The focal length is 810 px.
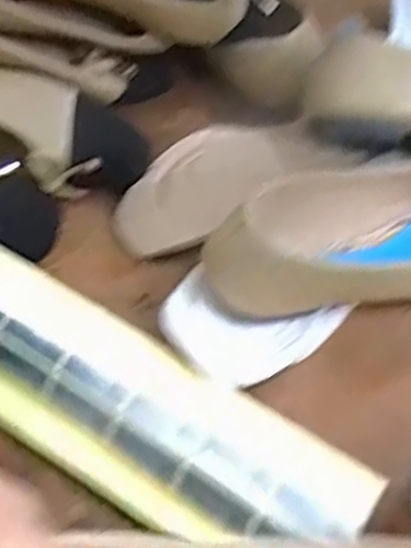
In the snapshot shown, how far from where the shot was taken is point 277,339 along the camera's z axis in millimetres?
461

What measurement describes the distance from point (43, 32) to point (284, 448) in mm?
288

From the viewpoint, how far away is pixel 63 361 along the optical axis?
42.6 cm

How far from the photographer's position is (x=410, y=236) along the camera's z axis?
1.713 feet

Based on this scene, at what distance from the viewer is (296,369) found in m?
0.460

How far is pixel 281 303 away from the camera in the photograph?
1.456 feet

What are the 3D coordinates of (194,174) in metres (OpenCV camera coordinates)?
(-0.007, -0.064, 0.516)

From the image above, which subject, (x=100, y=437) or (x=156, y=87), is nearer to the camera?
(x=100, y=437)

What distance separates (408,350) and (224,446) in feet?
0.452

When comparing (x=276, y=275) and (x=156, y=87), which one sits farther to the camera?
(x=156, y=87)

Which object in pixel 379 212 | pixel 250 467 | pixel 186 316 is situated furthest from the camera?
pixel 379 212

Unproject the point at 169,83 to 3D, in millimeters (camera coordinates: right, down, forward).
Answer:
(-26, -134, 564)

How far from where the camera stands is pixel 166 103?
579mm

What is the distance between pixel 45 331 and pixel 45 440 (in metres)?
0.056

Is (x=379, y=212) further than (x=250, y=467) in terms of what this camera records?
Yes

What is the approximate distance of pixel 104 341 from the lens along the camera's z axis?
0.434 m

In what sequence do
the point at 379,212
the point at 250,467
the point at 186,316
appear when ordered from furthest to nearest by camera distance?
the point at 379,212 → the point at 186,316 → the point at 250,467

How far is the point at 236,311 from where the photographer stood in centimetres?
44.7

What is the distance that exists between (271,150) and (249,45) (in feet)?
0.254

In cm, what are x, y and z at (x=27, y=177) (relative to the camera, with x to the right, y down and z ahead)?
(-10.9, -6.0, 49.1)

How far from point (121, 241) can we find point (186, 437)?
145 millimetres

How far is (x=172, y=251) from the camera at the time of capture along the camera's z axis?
493 millimetres

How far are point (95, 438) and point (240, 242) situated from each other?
0.409 feet
